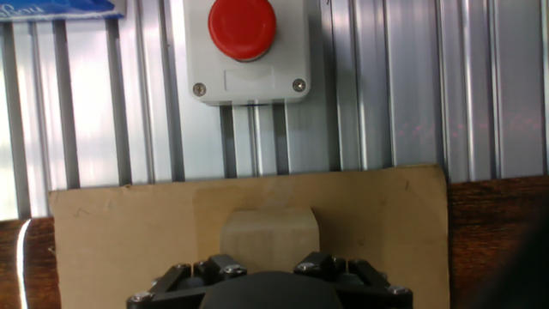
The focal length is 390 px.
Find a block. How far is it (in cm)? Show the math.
Pixel: (269, 236)
Edge pixels: (220, 241), (318, 239)
Apparent span = √((318 − 220)² + (241 − 239)²) = 98 px
Physical span ≈ 5.1 cm
Distance = focal length × physical span / apparent span = 390 × 5.1 / 98 = 20.3 cm
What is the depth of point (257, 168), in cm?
29.2
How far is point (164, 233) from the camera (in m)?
0.289
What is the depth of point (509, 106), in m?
0.287
